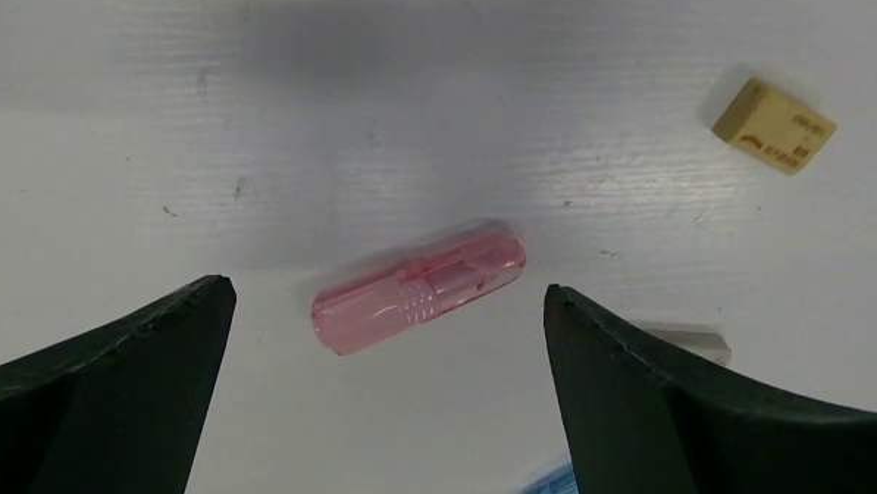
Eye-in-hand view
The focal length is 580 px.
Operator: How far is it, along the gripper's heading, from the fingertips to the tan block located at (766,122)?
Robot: Moving straight along its axis, the tool tip reaches the level of the tan block located at (766,122) after 6.9 centimeters.
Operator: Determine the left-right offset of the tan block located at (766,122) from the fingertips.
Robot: Lining my fingers up with the tan block located at (766,122) takes a sideways move of 12.6 centimeters right.
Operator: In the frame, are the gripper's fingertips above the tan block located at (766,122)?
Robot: No.
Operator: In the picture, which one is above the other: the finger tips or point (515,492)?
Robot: In the picture, the finger tips are above point (515,492).
